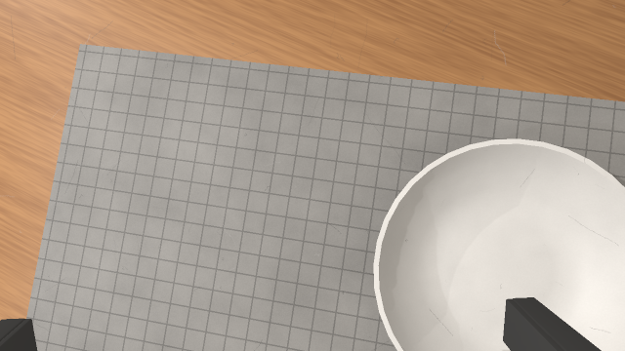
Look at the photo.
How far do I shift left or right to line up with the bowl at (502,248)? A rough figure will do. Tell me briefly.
About 0.14 m right, I think.
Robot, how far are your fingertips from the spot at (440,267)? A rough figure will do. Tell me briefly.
Something like 0.21 m.
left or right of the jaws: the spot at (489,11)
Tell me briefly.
Right!
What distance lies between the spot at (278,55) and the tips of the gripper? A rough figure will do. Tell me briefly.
About 0.25 m.
